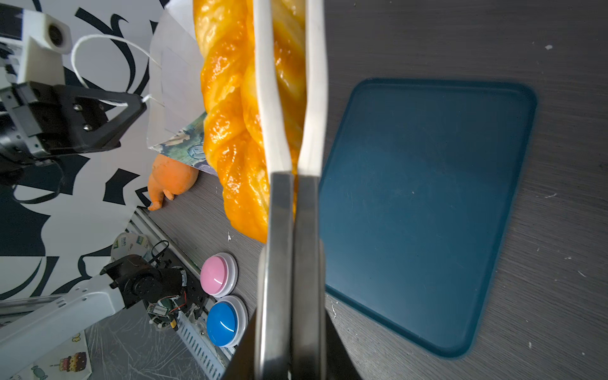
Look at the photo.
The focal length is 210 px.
camera range to the blue tray seen at 427,214 (m): 0.322
camera-to-orange soft toy seen at 171,177 distance (m): 0.517
closest between the surface at 486,51 and the surface at 532,166: surface at 532,166
farther target (the surface at 177,180, the surface at 101,253): surface at 101,253
